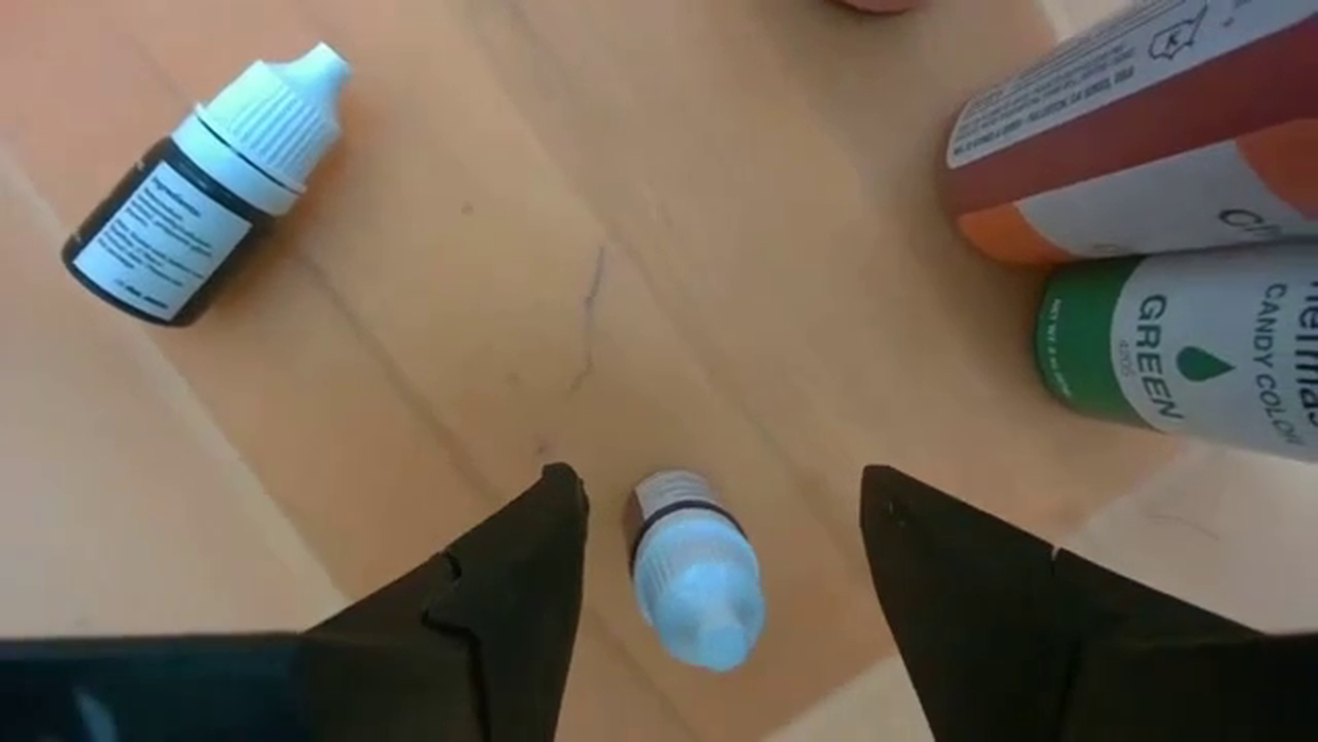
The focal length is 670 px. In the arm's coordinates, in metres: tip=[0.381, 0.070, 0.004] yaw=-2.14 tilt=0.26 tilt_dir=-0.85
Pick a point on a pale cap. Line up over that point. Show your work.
Pale cap: pixel (690, 571)
Spot straight below the gripper: (727, 489)
Offset right in the image ≈ -0.008 m
Offset up in the image ≈ -0.004 m
Image right, in the arm's axes = (cos(yaw), sin(yaw)) = (cos(-2.14), sin(-2.14)) = (-0.539, -0.842)
Image up, in the arm's axes = (-sin(yaw), cos(yaw)) = (0.842, -0.539)
Move = offset right × image right + offset up × image up = -0.008 × (-0.539, -0.842) + (-0.004) × (0.842, -0.539) = (0.001, 0.009) m
Target = tip + move = (0.381, 0.070) + (0.001, 0.009) = (0.382, 0.079) m
Distance to move = √(0.001² + 0.009²) = 0.009 m
Lined up before moving (within 0.02 m)? 0.009 < 0.02, so yes
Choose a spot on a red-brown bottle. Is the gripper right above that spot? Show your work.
Red-brown bottle: pixel (1135, 135)
Spot straight below the gripper: (727, 489)
Offset right in the image ≈ 0.047 m
Offset up in the image ≈ 0.051 m
Image right, in the arm's axes = (cos(yaw), sin(yaw)) = (cos(-2.14), sin(-2.14)) = (-0.539, -0.842)
Image up, in the arm's axes = (-sin(yaw), cos(yaw)) = (0.842, -0.539)
Move = offset right × image right + offset up × image up = 0.047 × (-0.539, -0.842) + 0.051 × (0.842, -0.539) = (0.018, -0.067) m
Target = tip + move = (0.381, 0.070) + (0.018, -0.067) = (0.399, 0.003) m
Distance to move = √(0.018² + (-0.067)²) = 0.069 m
Lined up (within 0.02 m)? 0.069 ≥ 0.02, so no
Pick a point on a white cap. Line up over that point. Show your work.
White cap: pixel (272, 124)
Spot straight below the gripper: (727, 489)
Offset right in the image ≈ -0.068 m
Offset up in the image ≈ 0.056 m
Image right, in the arm's axes = (cos(yaw), sin(yaw)) = (cos(-2.14), sin(-2.14)) = (-0.539, -0.842)
Image up, in the arm's axes = (-sin(yaw), cos(yaw)) = (0.842, -0.539)
Move = offset right × image right + offset up × image up = -0.068 × (-0.539, -0.842) + 0.056 × (0.842, -0.539) = (0.084, 0.027) m
Target = tip + move = (0.381, 0.070) + (0.084, 0.027) = (0.465, 0.097) m
Distance to move = √(0.084² + 0.027²) = 0.088 m
Lined up before moving (within 0.02 m)? 0.088 ≥ 0.02, so no
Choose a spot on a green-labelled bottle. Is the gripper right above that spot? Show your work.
Green-labelled bottle: pixel (1185, 372)
Spot straight below the gripper: (727, 489)
Offset right in the image ≈ 0.063 m
Offset up in the image ≈ 0.021 m
Image right, in the arm's axes = (cos(yaw), sin(yaw)) = (cos(-2.14), sin(-2.14)) = (-0.539, -0.842)
Image up, in the arm's axes = (-sin(yaw), cos(yaw)) = (0.842, -0.539)
Move = offset right × image right + offset up × image up = 0.063 × (-0.539, -0.842) + 0.021 × (0.842, -0.539) = (-0.016, -0.064) m
Target = tip + move = (0.381, 0.070) + (-0.016, -0.064) = (0.365, 0.006) m
Distance to move = √((-0.016)² + (-0.064)²) = 0.066 m
Lined up (within 0.02 m)? 0.066 ≥ 0.02, so no
